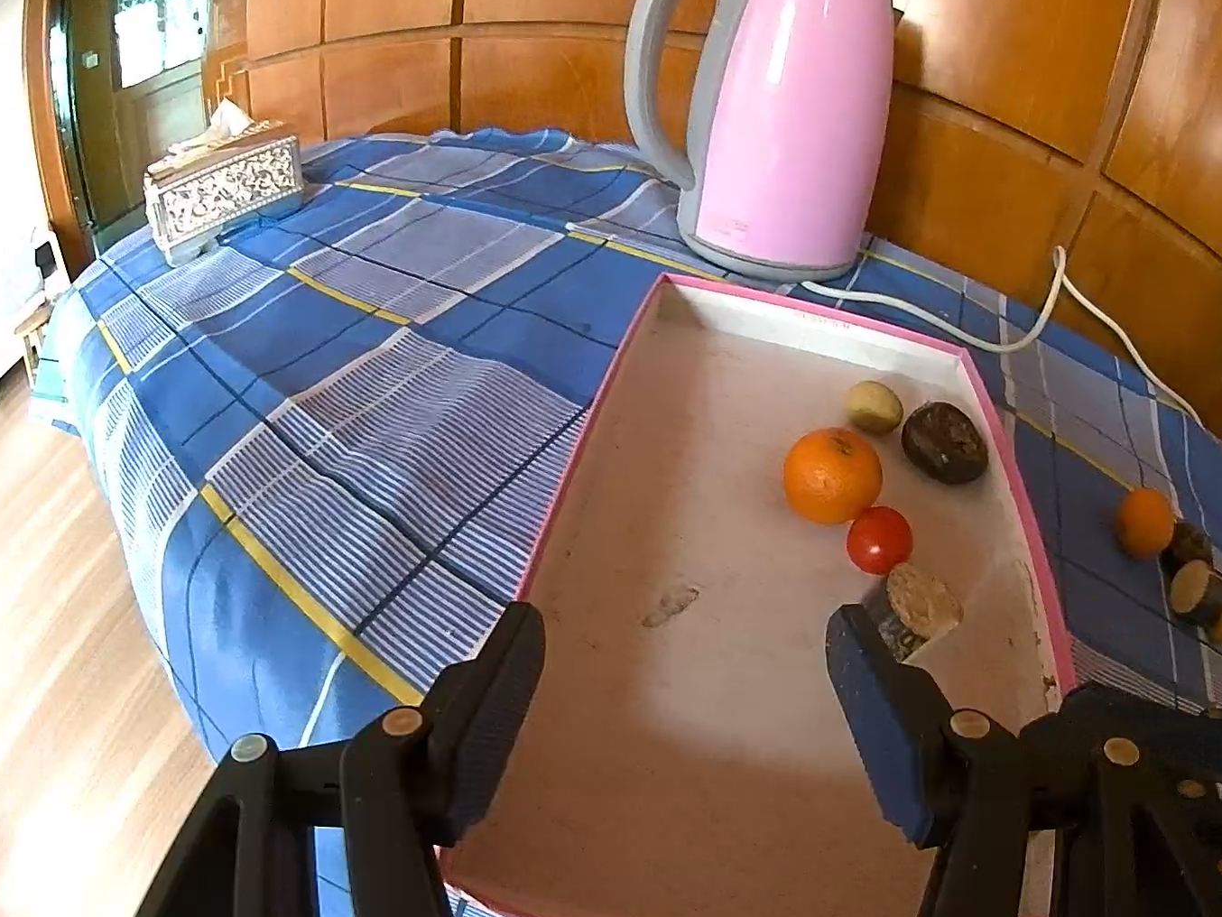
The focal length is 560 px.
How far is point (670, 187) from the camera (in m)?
0.481
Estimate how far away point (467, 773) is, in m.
0.067
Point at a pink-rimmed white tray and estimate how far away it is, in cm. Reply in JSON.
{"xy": [598, 414], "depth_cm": 21.6}
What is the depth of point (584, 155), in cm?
54.9
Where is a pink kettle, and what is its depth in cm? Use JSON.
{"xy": [779, 106], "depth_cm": 29.8}
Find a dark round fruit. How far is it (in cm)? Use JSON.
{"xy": [944, 443], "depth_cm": 24.4}
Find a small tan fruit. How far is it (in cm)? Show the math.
Pixel: (874, 407)
Endpoints: (846, 393), (900, 423)
Size in the image = sqrt((900 - 846)**2 + (423 - 393)**2) = 62 px
Actual size ~ 3.1 cm
Distance from the camera = focal length * actual size / size in the image = 560 * 3.1 / 62 = 28.0 cm
